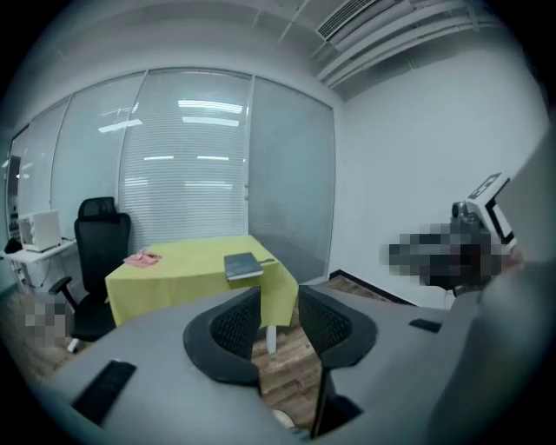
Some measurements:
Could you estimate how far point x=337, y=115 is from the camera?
~1419 mm.
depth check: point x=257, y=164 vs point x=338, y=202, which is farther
Point x=338, y=202.
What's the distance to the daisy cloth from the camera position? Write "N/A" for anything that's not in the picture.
N/A
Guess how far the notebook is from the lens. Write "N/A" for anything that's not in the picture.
~509 mm.
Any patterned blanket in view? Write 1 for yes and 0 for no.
0
